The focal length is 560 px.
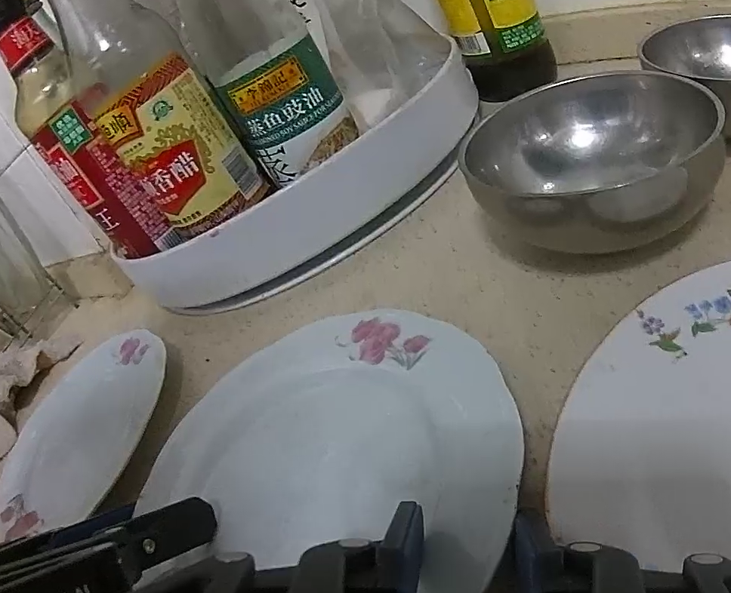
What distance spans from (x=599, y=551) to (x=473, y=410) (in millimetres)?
82

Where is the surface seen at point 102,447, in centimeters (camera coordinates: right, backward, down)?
(-16.4, -30.8, 8.4)

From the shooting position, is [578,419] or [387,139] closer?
[578,419]

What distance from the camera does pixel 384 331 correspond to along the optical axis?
0.214 m

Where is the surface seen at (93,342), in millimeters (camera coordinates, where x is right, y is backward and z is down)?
(-243, -457, 31)

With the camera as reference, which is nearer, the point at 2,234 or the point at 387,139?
the point at 387,139

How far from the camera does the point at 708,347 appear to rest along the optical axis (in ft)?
0.530

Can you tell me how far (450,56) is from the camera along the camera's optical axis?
0.347 meters

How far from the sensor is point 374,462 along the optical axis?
0.179m

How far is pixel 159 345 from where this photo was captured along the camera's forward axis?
1.098ft

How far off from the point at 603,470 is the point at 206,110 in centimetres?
26.6

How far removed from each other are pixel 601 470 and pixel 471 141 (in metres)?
0.165

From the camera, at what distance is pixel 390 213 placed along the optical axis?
332mm

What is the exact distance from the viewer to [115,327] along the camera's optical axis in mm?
452

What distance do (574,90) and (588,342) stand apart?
139mm

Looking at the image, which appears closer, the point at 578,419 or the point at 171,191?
the point at 578,419

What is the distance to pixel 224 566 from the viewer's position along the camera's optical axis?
86mm

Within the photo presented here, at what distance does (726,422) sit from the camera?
142mm

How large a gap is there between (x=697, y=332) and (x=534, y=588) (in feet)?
0.401

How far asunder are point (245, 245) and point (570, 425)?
21.0cm

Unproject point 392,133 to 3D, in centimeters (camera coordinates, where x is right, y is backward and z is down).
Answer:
(1.3, -30.8, -9.2)

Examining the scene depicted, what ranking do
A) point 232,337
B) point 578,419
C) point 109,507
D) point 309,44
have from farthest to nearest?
point 232,337
point 309,44
point 109,507
point 578,419

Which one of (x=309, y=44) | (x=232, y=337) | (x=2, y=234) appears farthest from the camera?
(x=2, y=234)
